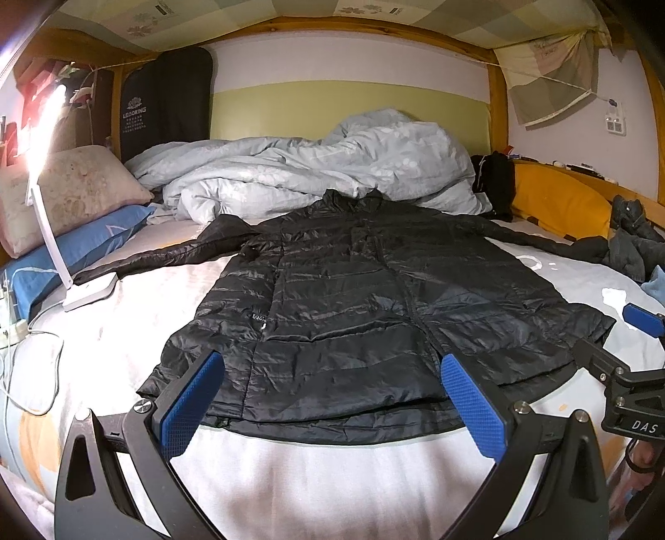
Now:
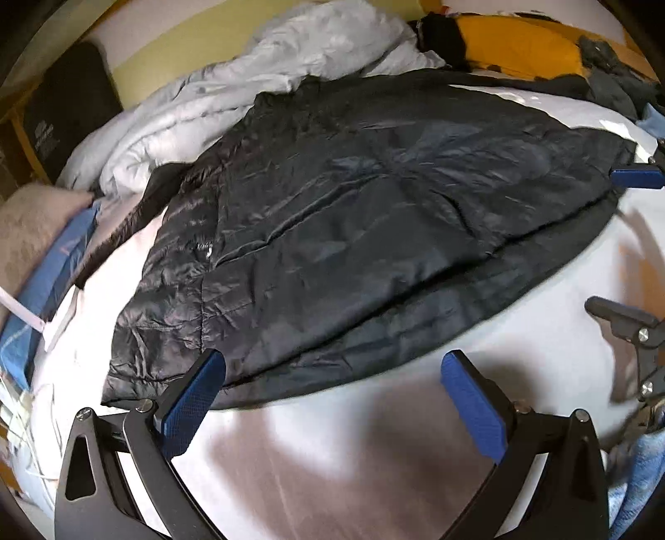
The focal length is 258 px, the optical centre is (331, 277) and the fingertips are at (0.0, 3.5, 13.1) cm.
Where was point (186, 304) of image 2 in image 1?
[239, 357]
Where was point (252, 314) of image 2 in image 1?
[291, 385]
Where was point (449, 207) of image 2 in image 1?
[438, 361]
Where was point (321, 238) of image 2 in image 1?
[351, 354]
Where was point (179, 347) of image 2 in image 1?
[227, 385]
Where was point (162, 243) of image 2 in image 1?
[221, 295]
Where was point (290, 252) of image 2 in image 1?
[327, 355]
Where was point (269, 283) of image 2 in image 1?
[308, 370]
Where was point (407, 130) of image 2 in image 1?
[433, 288]
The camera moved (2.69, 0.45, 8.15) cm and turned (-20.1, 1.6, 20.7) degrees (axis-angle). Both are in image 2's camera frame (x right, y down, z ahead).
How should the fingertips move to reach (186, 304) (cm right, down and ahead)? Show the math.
Same point in image 1: (239, 357)
Lens distortion: too large to triangulate
Depth by eye ~ 16.2 cm
Right of the camera ~ -10.4 cm
Down from the camera ~ 2.0 cm
From the fingertips = (right, down, depth) - fingertips = (-10.4, 2.0, 16.2) - (0.0, 3.5, 13.1) = (-10.4, -1.5, 3.1) cm
Between the fingers? no
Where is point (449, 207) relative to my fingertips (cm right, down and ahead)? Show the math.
Same point in image 1: (438, 361)
Lens distortion: too large to triangulate
Depth by eye ~ 13.6 cm
Right of the camera ~ 6.9 cm
Down from the camera ~ -4.1 cm
From the fingertips = (right, down, depth) - fingertips = (6.9, -4.1, 13.6) - (0.0, 3.5, 13.1) = (6.9, -7.6, 0.5) cm
Between the fingers? no
